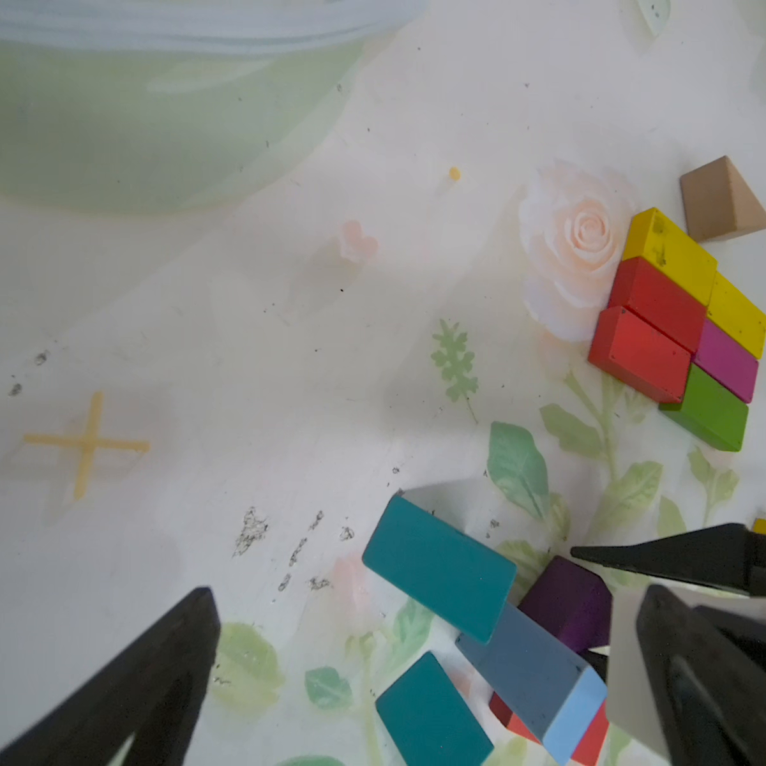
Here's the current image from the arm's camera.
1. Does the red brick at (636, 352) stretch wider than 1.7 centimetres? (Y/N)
Y.
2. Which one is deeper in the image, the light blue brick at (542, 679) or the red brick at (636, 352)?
It would be the red brick.
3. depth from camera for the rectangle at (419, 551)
Maybe 17.0 centimetres.
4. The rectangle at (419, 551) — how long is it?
Approximately 5.7 centimetres.
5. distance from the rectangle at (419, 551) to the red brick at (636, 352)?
Around 15.1 centimetres.
